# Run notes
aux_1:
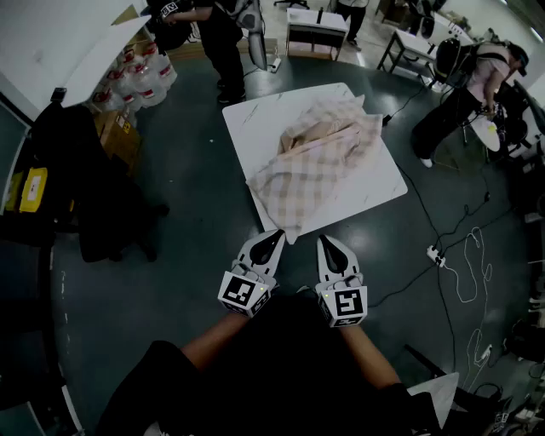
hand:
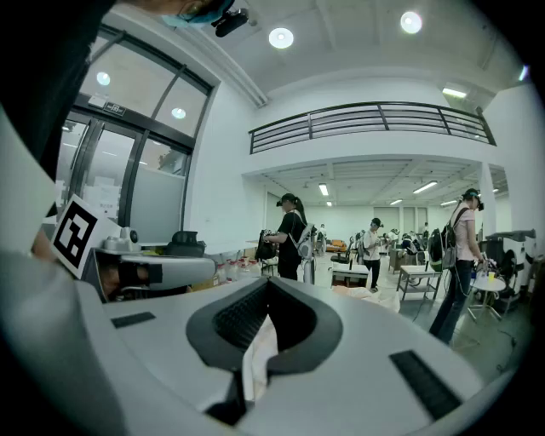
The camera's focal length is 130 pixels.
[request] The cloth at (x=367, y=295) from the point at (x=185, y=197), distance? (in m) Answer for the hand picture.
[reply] 2.83 metres.
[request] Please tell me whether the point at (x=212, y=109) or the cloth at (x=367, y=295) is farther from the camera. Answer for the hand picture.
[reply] The point at (x=212, y=109).
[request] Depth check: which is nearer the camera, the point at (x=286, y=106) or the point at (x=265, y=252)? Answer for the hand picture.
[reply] The point at (x=265, y=252).
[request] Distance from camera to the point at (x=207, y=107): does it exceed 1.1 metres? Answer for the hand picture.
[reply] Yes.
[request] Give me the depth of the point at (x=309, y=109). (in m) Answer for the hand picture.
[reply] 2.52 metres.
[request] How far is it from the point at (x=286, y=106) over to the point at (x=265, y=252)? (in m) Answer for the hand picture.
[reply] 3.67 metres.
